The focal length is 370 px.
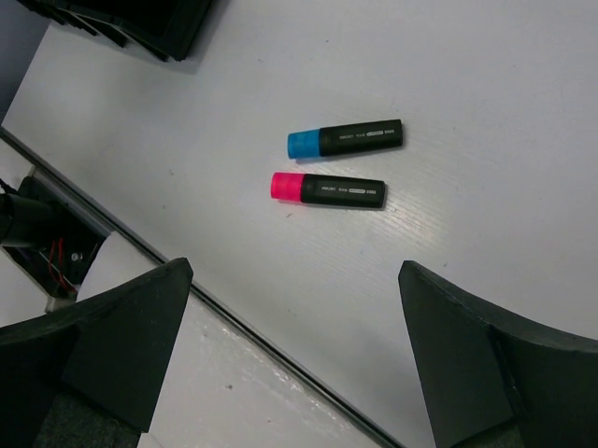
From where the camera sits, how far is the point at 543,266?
0.259 metres

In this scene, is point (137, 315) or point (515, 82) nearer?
point (137, 315)

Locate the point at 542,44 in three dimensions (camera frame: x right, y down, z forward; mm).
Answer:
(184, -139, 283)

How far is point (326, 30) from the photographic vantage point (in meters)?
0.366

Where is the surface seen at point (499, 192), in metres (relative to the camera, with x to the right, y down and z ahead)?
(0.147, -0.022, 0.278)

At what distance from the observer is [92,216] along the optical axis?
0.458 meters

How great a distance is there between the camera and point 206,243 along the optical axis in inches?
15.07

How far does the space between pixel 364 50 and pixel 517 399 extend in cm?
34.0

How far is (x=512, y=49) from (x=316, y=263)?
239 millimetres

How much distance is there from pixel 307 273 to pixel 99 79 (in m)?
0.417

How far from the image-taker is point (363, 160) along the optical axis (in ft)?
1.074

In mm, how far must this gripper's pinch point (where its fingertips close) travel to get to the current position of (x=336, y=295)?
176

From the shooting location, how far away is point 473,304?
0.096m

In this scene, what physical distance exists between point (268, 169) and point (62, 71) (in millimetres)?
414

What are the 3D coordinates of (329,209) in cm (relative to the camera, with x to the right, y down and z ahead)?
(2.0, -1.1, 33.3)

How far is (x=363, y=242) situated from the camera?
0.315m

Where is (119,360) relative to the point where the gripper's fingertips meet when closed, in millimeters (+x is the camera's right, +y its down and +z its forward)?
(-44, 18, -54)

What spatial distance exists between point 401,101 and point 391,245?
0.128 meters

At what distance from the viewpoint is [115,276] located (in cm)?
41.9

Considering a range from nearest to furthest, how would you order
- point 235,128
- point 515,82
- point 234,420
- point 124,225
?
1. point 515,82
2. point 234,420
3. point 235,128
4. point 124,225

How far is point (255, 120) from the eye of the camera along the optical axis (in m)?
0.383

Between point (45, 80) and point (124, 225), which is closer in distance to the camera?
point (124, 225)

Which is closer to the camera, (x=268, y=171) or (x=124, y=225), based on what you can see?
(x=268, y=171)

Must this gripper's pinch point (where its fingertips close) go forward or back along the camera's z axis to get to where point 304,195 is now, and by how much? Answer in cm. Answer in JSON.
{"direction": "forward", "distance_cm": 17.8}

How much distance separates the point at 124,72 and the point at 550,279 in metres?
0.531

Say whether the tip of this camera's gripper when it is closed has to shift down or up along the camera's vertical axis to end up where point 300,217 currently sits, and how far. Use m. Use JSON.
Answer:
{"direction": "up", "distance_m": 0.022}

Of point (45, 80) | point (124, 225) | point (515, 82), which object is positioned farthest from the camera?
point (45, 80)
